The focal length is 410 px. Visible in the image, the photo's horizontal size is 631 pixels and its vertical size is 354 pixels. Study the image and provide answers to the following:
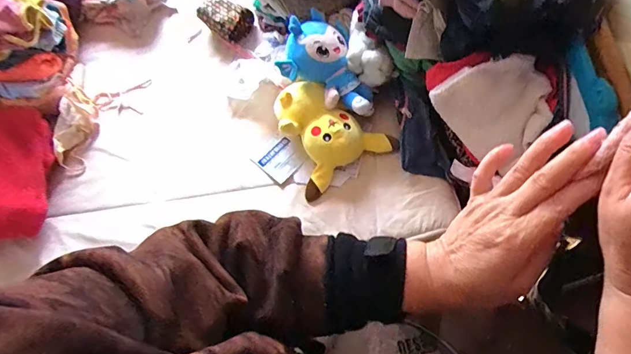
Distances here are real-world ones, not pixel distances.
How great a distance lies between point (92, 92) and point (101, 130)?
4.15 inches

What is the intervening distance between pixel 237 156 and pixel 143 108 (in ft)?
0.971

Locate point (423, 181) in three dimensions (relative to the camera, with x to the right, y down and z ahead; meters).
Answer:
(0.266, 0.010, 0.985)

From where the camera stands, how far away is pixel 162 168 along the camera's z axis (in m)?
1.182

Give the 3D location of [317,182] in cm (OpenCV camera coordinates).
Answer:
(0.9, 1.2, 101.4)

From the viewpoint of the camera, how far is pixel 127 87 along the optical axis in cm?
118.9

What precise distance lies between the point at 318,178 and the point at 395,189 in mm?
191

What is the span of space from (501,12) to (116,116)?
0.980 meters

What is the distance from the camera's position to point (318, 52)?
989 millimetres

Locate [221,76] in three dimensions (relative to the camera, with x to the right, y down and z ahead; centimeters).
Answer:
(-25.9, -28.3, 118.3)

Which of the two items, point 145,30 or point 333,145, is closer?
point 333,145

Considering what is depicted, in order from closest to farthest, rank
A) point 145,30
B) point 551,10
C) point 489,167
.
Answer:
point 489,167 → point 551,10 → point 145,30

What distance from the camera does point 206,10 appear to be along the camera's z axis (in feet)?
3.936

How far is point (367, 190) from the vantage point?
3.308ft

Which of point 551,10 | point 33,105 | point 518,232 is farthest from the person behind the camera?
point 33,105

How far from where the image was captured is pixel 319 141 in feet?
3.225

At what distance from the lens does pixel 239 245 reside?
0.319 metres

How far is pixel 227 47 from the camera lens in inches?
47.43

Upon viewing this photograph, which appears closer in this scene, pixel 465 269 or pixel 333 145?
pixel 465 269

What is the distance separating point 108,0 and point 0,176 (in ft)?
1.917

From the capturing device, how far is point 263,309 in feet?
0.978

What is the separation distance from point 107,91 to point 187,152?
0.859ft

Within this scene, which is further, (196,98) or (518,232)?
(196,98)
